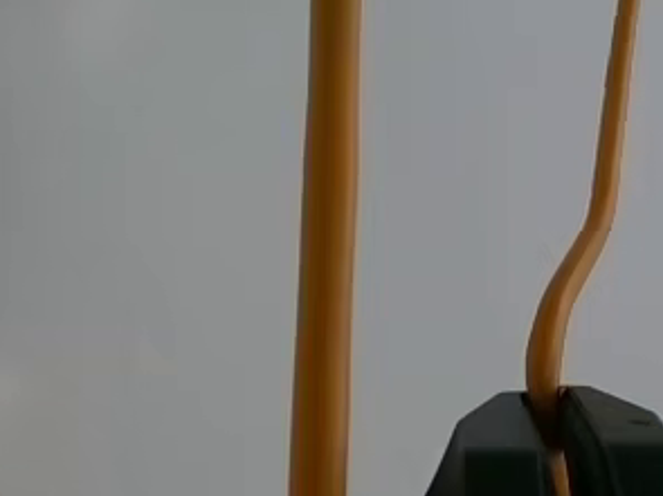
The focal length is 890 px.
what depth is the surface at (569, 456) at Answer: 3.3 inches
I'm wondering how far the surface at (569, 456) is from the surface at (643, 429). Answer: 0.3 inches
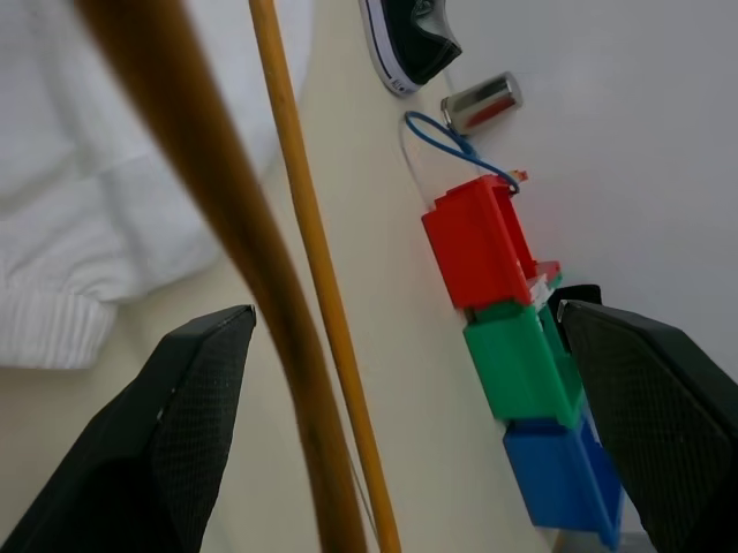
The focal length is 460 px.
what depth is the surface at (507, 394) at Answer: 18.3 inches
I'm wondering how far the surface at (457, 274) is from the surface at (507, 394). Answer: 5.3 inches
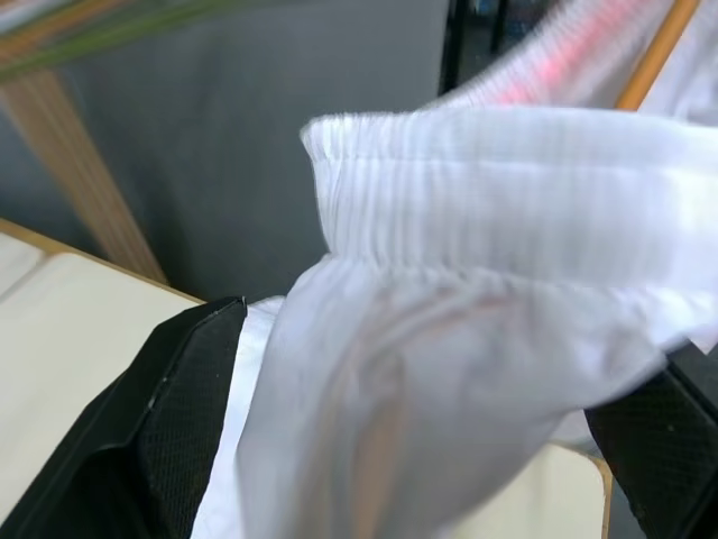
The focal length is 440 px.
what depth is the surface at (680, 357) at Answer: 2.6 inches
I'm wondering how far the surface at (436, 176) is from the surface at (614, 136). Answer: 1.1 inches
